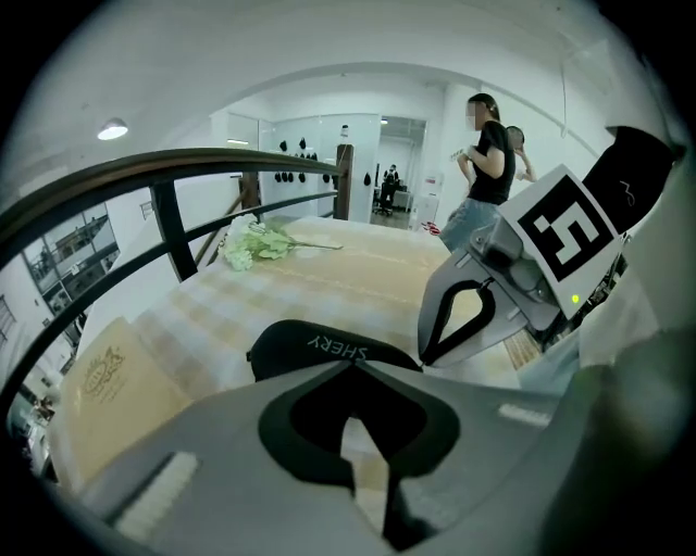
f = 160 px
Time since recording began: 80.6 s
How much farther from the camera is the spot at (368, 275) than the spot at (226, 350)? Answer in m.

0.165

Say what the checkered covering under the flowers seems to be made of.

Fabric

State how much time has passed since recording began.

80.6 seconds have passed since recording began.

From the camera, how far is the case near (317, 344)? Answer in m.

0.124

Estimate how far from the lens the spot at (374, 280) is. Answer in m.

0.312

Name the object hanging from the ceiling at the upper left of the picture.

It is a round ceiling lamp.

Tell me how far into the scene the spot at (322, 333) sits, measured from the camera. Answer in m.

0.128

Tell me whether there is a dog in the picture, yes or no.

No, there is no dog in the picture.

